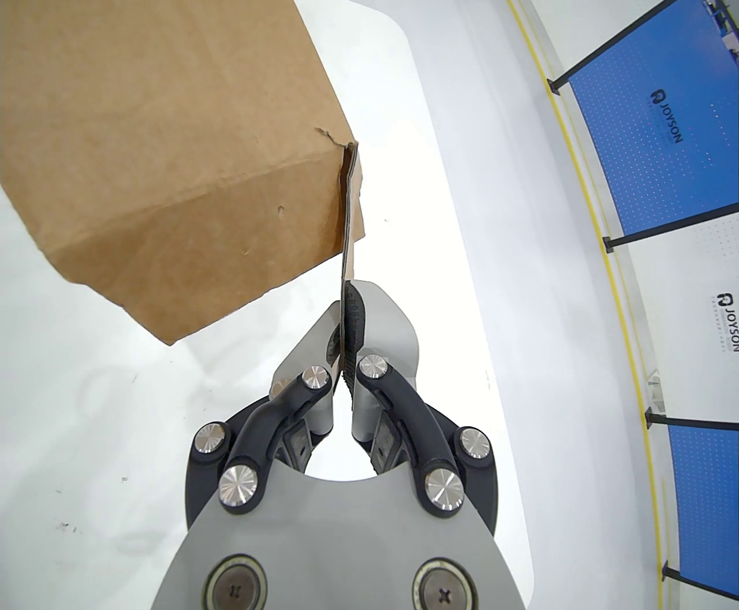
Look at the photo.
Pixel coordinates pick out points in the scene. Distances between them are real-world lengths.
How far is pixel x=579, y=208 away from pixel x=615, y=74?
84 centimeters

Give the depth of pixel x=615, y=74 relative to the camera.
147 centimeters

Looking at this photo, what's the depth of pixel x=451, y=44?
160 centimeters

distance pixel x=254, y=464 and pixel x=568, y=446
211 centimeters

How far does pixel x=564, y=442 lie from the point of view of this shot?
149 centimeters

